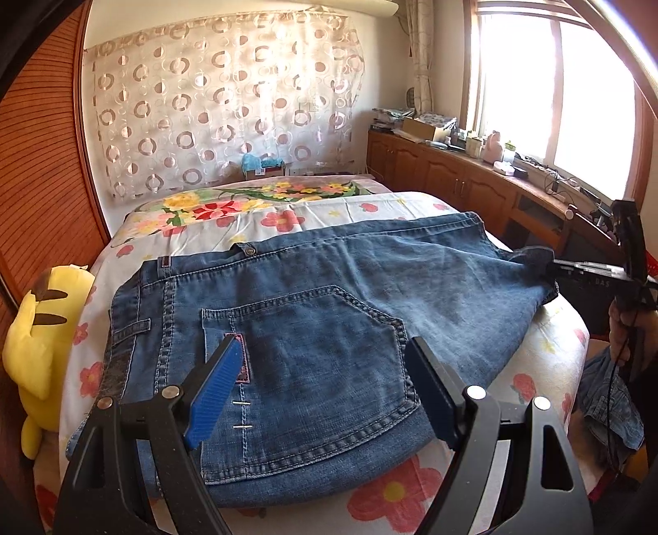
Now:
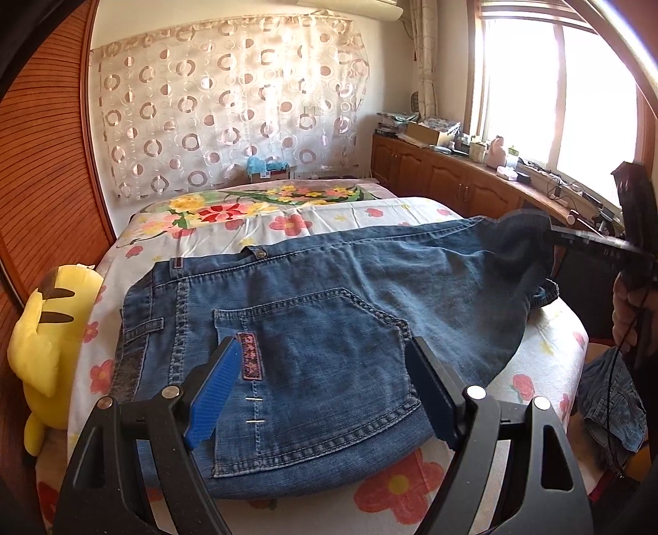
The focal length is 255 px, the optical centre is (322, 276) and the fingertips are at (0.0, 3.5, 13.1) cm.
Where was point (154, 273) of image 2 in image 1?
[142, 272]
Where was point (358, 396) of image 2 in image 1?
[351, 400]
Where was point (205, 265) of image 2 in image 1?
[193, 264]
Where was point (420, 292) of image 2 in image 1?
[418, 287]
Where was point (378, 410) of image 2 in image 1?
[371, 414]
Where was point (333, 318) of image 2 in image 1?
[325, 317]
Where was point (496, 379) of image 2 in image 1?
[496, 379]
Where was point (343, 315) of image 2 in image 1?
[336, 314]
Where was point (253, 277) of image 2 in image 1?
[242, 275]
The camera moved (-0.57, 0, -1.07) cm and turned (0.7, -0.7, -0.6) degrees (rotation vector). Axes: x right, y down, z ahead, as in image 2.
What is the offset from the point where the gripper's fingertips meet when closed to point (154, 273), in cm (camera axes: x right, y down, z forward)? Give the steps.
In image 1: (142, 272)
Lens distortion: too large to triangulate
Depth by eye ≈ 23.7 cm
Right of the camera ≈ -18.5 cm
Down from the camera ≈ -0.3 cm
From the fingertips = (right, down, depth) − fingertips = (-18.5, -0.3, 23.7) − (0.0, 3.5, 13.1) = (-18.5, -3.8, 10.6) cm
Between the fingers? no
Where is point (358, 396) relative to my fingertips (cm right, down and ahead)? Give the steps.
In image 1: (351, 400)
Lens distortion: small
Without the rotation = (351, 400) rotated by (-0.7, 0.7, 0.6) degrees = (353, 404)
Parallax in y = 404 − 396 = 8 px, too small to triangulate
Depth by eye ≈ 16.4 cm
Right of the camera ≈ 2.6 cm
Down from the camera ≈ 8.5 cm
From the fingertips = (right, down, depth) − fingertips = (2.6, 8.5, 16.4) − (0.0, 3.5, 13.1) = (2.6, 5.0, 3.3) cm
Between the fingers? no
